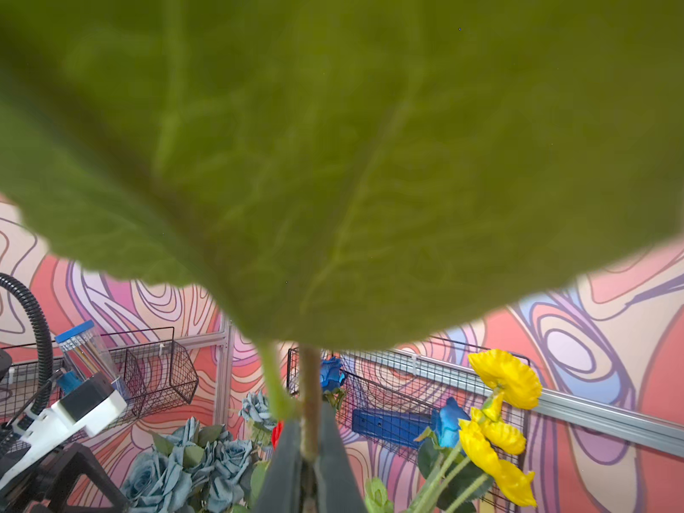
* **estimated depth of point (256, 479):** 0.39 metres
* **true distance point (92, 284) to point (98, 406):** 0.51 metres
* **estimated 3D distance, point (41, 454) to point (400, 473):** 0.60 metres
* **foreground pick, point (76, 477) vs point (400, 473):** point (76, 477)
